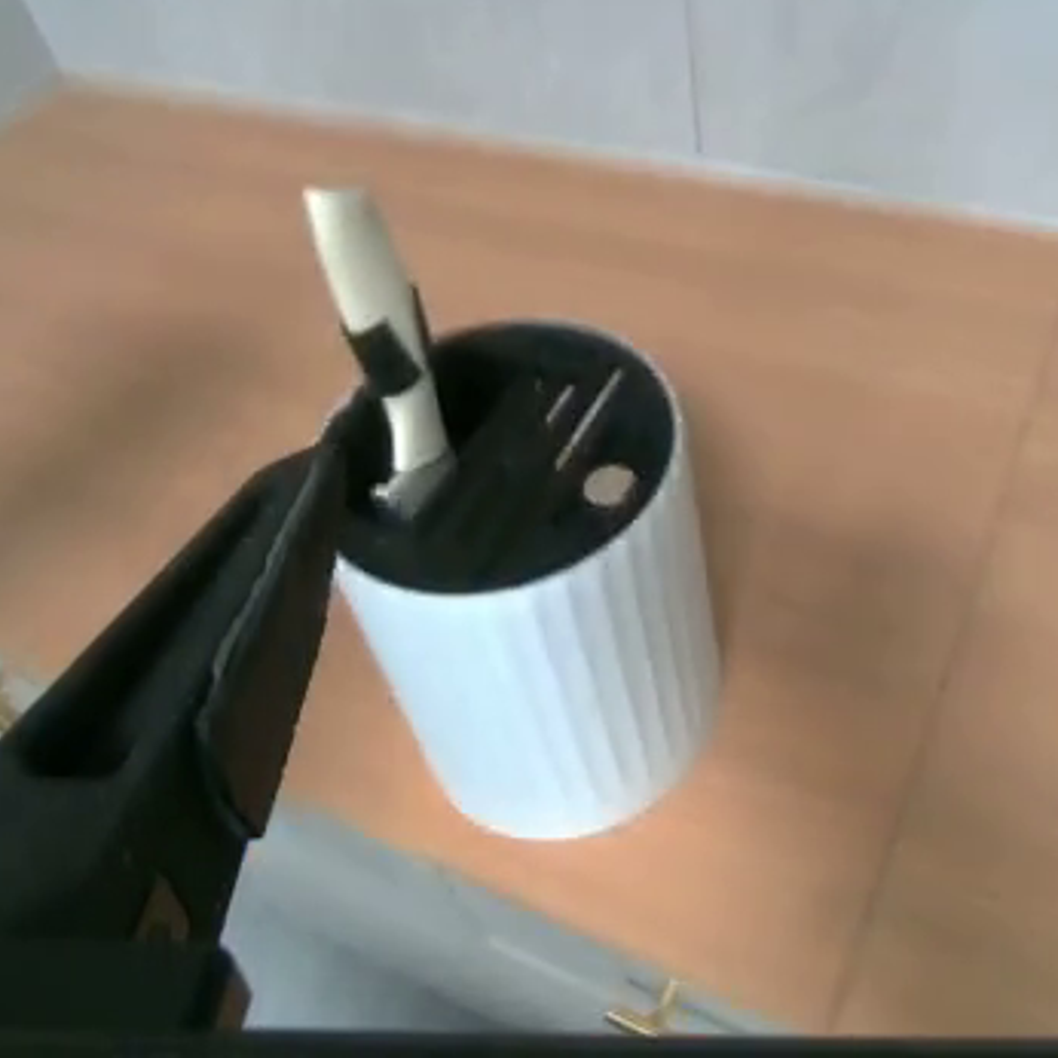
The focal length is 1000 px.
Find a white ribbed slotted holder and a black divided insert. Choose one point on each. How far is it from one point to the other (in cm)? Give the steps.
White ribbed slotted holder: at (551, 674), depth ~ 38.0 cm
Black divided insert: at (512, 524), depth ~ 36.5 cm
Difference in the image plane ~ 5.9 cm
Depth difference = 38.0 - 36.5 = 1.5 cm
Straight-line distance = sqrt(difference in the image plane**2 + depth difference**2) = sqrt(5.9**2 + 1.5**2) = 6.1 cm
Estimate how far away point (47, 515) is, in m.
0.699
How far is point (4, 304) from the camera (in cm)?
89.2
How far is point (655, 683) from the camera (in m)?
0.425
